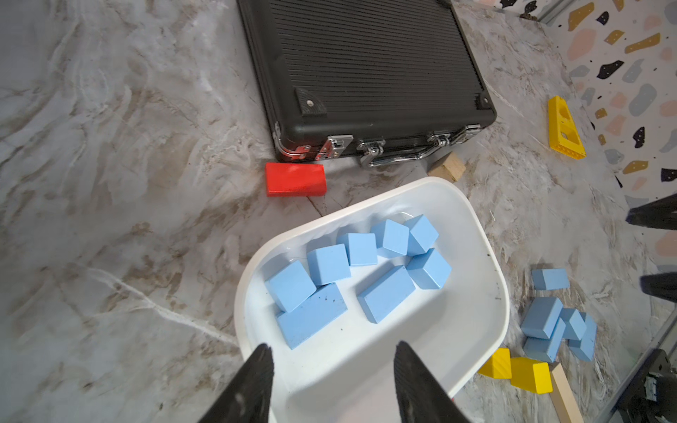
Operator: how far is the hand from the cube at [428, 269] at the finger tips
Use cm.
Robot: 18.8 cm
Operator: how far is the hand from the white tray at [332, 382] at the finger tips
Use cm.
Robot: 15.3 cm
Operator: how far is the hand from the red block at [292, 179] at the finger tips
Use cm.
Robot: 17.0 cm
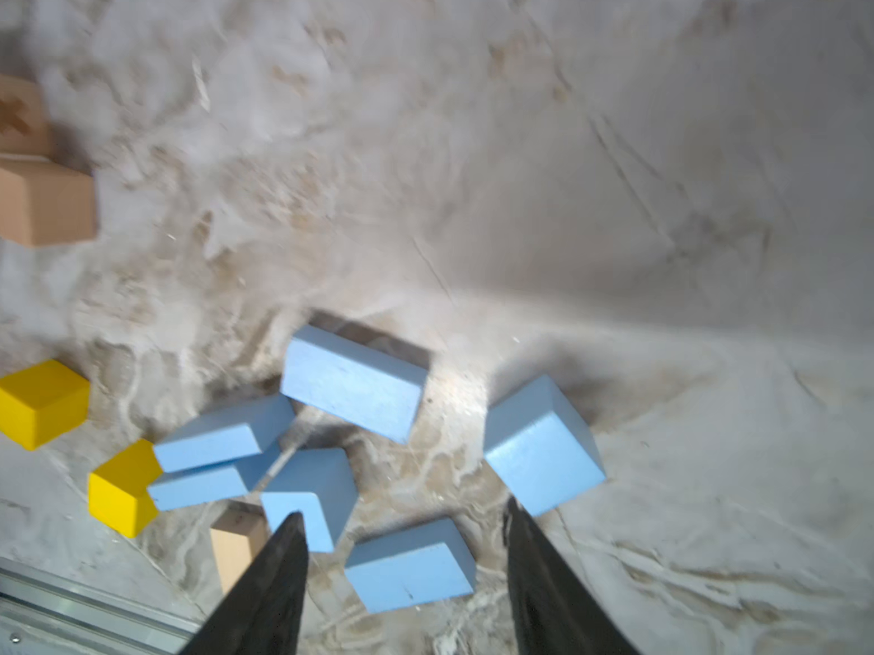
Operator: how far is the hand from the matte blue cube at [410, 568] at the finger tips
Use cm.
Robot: 10.2 cm
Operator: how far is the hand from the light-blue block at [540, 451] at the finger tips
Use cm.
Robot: 5.7 cm
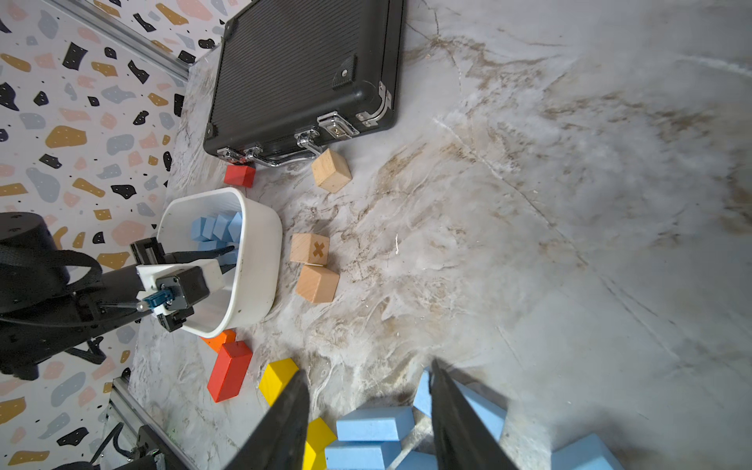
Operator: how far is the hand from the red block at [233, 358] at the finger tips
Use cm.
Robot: 30.1 cm
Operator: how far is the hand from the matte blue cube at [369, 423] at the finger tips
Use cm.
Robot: 14.6 cm
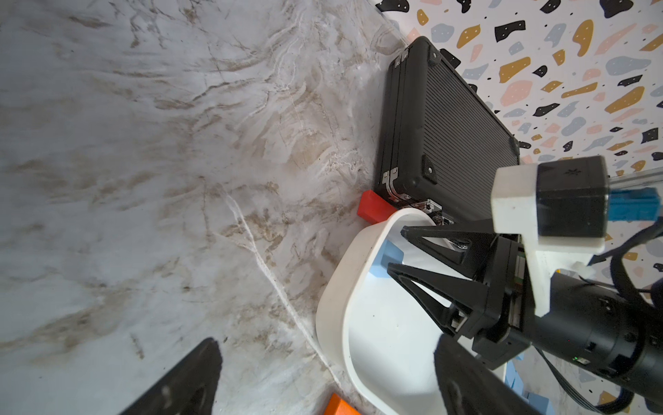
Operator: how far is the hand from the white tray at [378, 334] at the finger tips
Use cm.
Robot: 18.8 cm
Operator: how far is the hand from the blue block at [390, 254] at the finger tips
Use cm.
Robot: 15.4 cm
